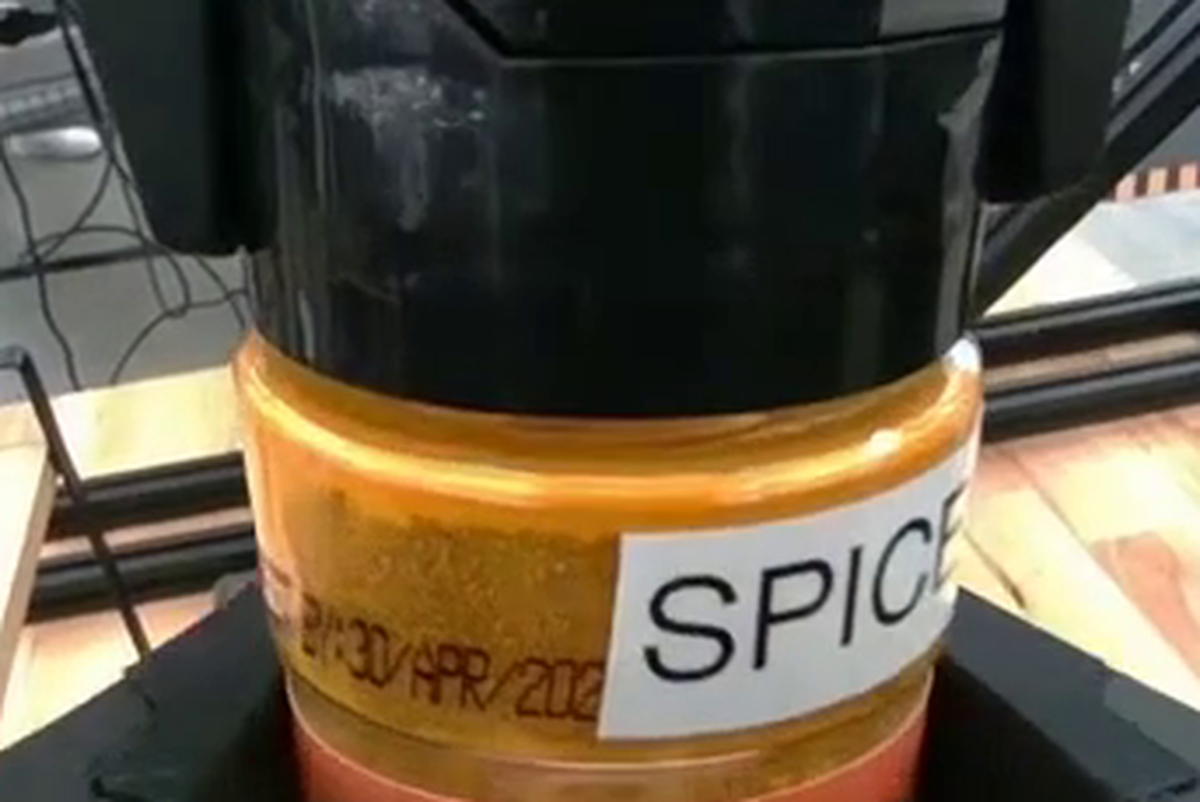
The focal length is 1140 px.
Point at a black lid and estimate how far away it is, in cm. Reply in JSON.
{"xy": [613, 141], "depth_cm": 5.5}
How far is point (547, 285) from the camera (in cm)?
5.8
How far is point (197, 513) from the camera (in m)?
0.53
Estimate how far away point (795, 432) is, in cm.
6.1
